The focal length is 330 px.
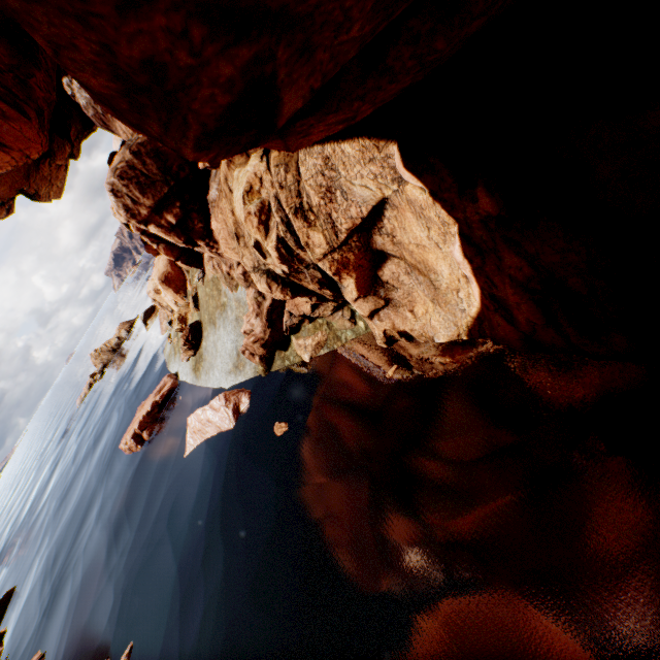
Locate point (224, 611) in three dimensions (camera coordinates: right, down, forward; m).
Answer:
(-2.23, 5.92, 6.96)

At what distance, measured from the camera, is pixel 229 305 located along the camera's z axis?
39.9 ft

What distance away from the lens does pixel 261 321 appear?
9492 millimetres

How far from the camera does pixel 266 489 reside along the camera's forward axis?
308 inches

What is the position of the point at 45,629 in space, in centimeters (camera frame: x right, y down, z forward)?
(-1268, 1337, 1473)

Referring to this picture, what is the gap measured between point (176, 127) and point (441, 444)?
5152 mm

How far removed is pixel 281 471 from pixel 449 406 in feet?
14.5

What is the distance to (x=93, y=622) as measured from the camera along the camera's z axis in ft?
37.4

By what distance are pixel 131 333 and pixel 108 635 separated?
39765 mm

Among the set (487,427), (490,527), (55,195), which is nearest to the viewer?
(490,527)

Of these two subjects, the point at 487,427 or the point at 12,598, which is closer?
the point at 487,427

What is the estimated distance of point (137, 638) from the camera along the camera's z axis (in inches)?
350

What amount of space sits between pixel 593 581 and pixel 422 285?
4.32m

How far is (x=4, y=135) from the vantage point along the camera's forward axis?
47.5 feet

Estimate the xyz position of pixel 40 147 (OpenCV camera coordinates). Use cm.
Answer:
(-1346, -847, 1535)

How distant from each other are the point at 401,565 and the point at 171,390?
15.3 meters

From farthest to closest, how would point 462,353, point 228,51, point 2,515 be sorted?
1. point 2,515
2. point 462,353
3. point 228,51

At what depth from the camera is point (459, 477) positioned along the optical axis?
4.75 meters

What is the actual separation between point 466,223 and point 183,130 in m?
3.61

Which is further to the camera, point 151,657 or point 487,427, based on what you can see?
point 151,657

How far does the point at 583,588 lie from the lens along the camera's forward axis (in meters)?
3.35

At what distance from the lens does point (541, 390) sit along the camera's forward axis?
14.7 feet

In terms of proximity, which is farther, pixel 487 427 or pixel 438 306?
pixel 438 306
